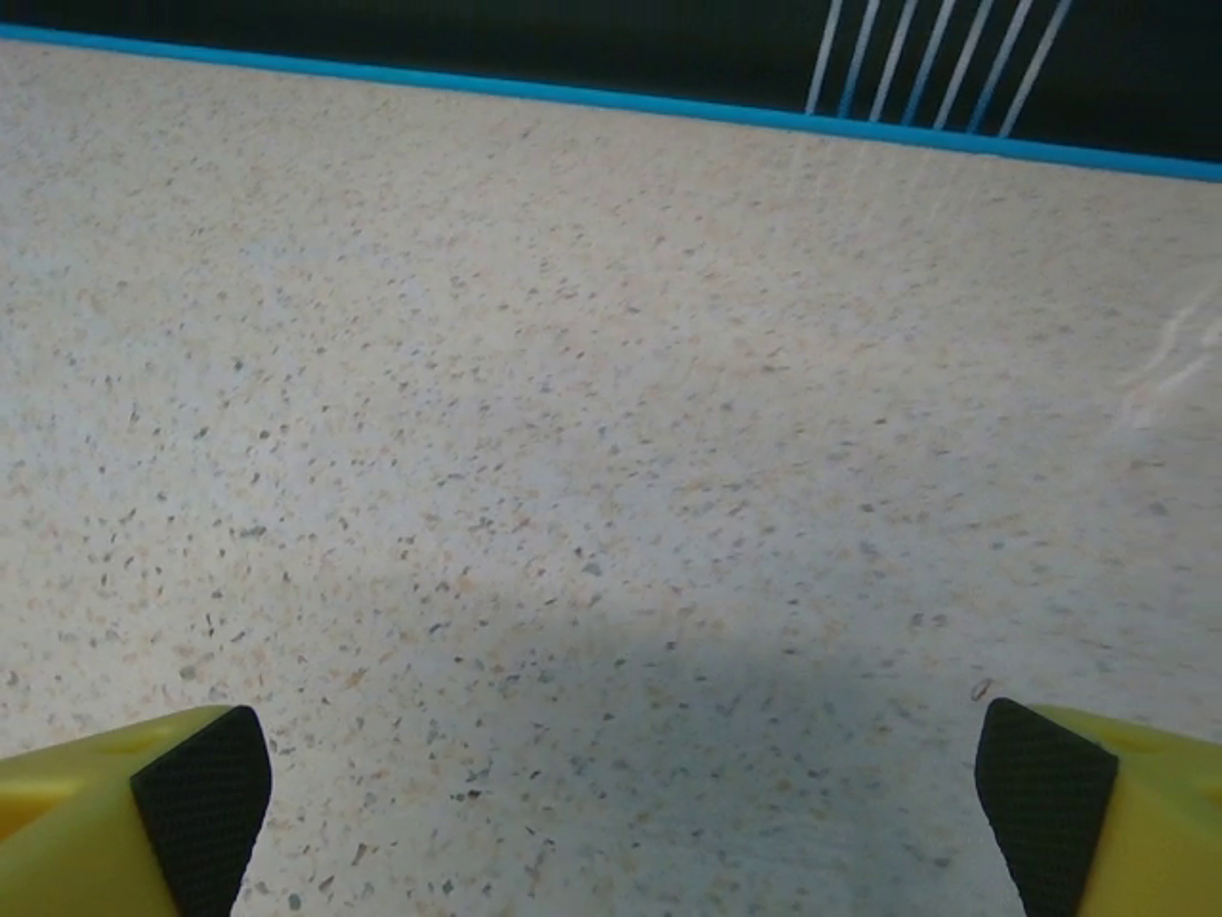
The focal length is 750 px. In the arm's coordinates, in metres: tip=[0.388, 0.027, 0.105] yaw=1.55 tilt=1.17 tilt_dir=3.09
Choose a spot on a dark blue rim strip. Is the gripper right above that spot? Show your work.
Dark blue rim strip: pixel (1007, 148)
Going straight down, the gripper lands at: (596, 899)
Gap right in the picture ≈ 0.215 m
Gap up in the picture ≈ 0.352 m
Picture right, in the arm's axes = (cos(yaw), sin(yaw)) = (cos(1.55), sin(1.55)) = (0.021, 1.000)
Picture up, in the arm's axes = (-sin(yaw), cos(yaw)) = (-1.000, 0.021)
Move = gap right × picture right + gap up × picture up = 0.215 × (0.021, 1.000) + 0.352 × (-1.000, 0.021) = (-0.347, 0.222) m
Goal = tip + move = (0.388, 0.027) + (-0.347, 0.222) = (0.041, 0.249) m
Distance to move = √((-0.347)² + 0.222²) = 0.412 m
Lined up (within 0.02 m)? 0.412 ≥ 0.02, so no
